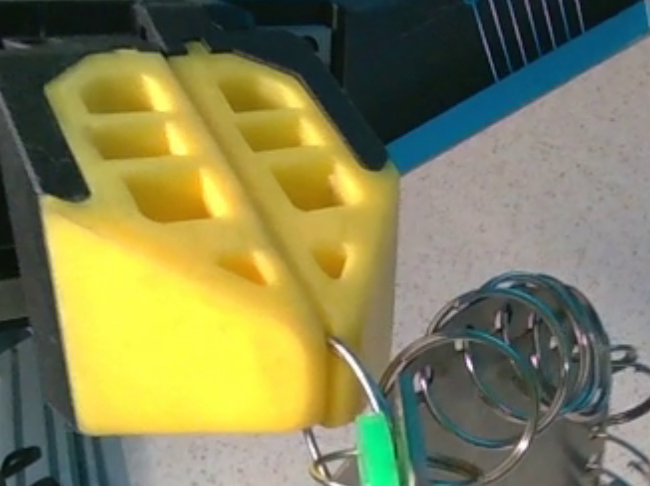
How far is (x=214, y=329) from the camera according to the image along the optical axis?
93 mm

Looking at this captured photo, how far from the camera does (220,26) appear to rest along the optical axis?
140 millimetres

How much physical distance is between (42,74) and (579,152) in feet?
2.012

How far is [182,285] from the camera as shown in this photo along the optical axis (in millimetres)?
92

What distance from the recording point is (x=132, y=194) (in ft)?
0.336

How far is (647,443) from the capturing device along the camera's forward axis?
0.429 meters

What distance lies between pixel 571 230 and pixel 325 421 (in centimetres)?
53.7

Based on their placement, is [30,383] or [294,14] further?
[30,383]

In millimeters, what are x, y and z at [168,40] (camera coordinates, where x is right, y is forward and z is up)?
(-25, 132, 32)

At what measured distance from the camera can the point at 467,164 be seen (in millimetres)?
724

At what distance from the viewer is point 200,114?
118 millimetres

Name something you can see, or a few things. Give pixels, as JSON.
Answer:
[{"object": "keyring", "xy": [527, 371]}]

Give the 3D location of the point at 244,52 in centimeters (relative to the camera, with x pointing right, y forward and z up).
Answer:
(-1.3, 13.3, 3.1)

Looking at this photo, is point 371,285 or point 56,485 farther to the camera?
point 56,485

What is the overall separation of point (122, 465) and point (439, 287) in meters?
0.278

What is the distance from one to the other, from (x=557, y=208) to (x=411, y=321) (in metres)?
0.155

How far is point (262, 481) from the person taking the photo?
527 mm
